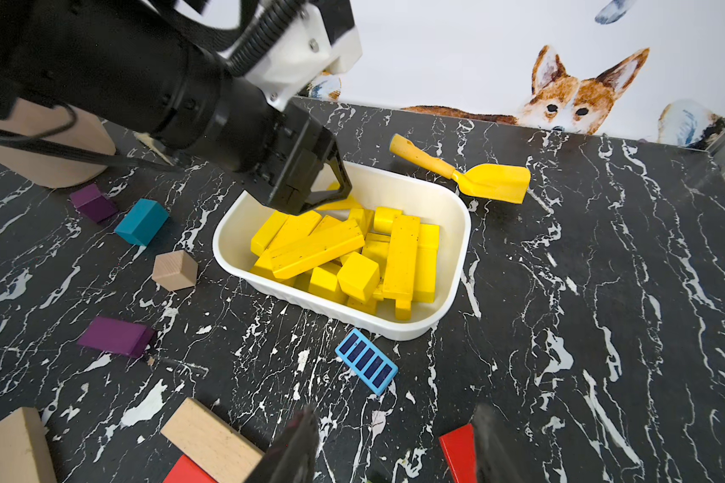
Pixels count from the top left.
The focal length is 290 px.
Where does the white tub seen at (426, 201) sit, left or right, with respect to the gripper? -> right
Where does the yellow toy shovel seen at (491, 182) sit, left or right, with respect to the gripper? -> right
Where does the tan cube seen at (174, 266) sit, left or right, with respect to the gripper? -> left
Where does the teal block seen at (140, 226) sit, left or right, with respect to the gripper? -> left
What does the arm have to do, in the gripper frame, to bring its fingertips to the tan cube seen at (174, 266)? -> 23.9cm left; 5.8cm down; 20.5cm forward
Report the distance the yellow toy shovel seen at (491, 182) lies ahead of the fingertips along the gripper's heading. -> about 32.4cm
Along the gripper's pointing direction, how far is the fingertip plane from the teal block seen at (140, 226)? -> about 25.8cm
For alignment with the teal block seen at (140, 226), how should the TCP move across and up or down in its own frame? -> 31.0cm left; 3.4cm down
